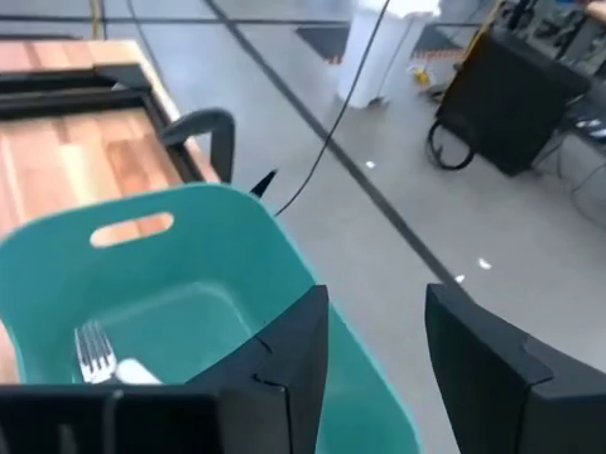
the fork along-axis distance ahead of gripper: 0.177 metres
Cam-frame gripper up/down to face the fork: down
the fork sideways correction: 0.211 metres left
